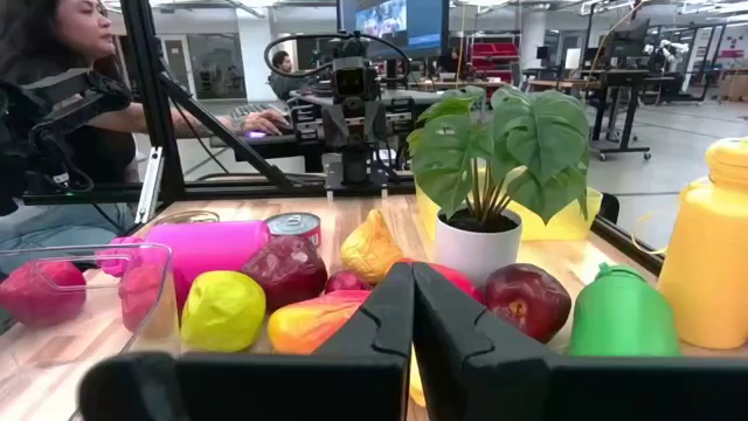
**Would lining up on the potted plant mean heading right? Yes or no?**
Yes.

**Distance the end effector must still advance to draw even with the potted plant? No need to be exact.**
21cm from the fingertips.

